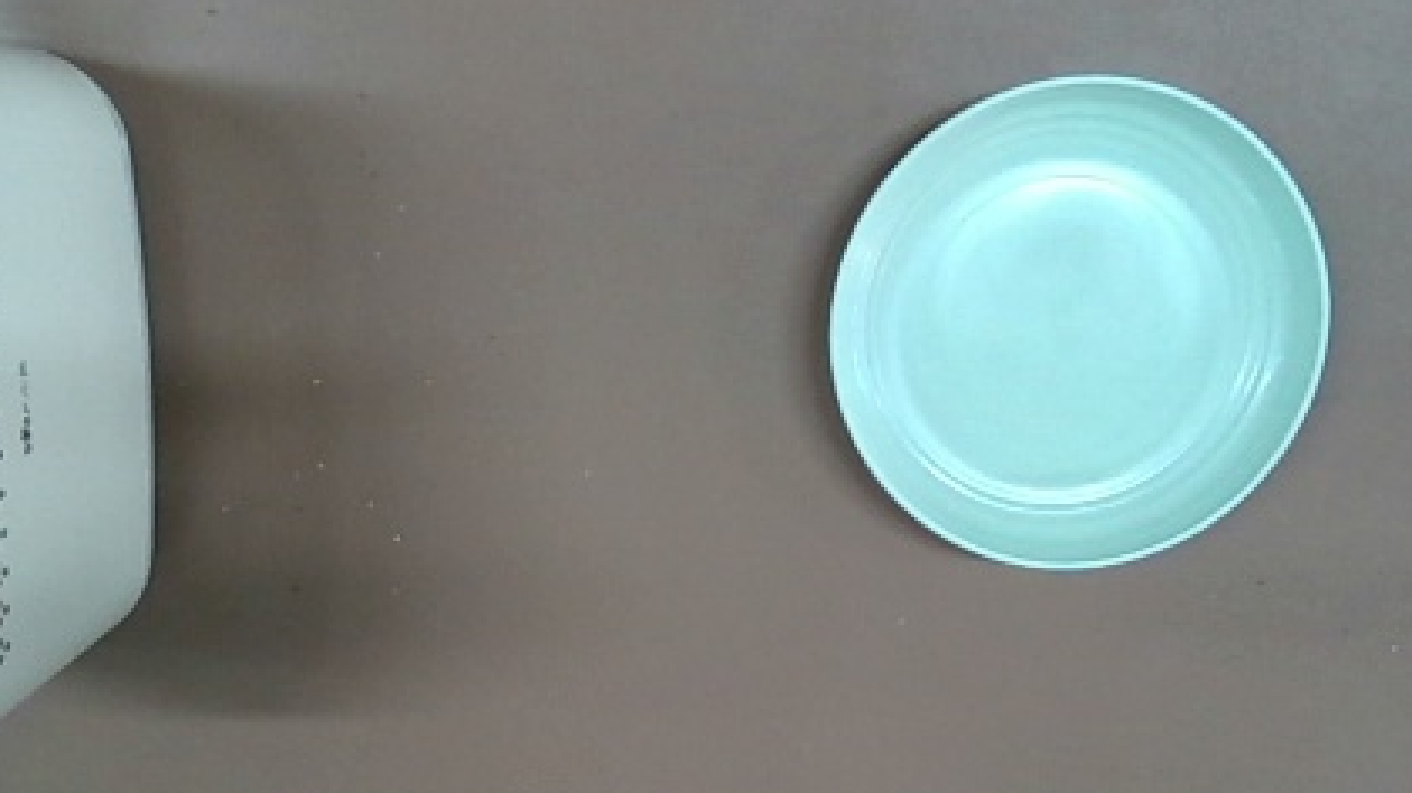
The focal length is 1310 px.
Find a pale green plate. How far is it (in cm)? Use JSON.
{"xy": [1080, 324], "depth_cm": 53.5}
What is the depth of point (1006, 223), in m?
0.526
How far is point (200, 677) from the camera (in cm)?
58.2
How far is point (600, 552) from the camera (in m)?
0.566
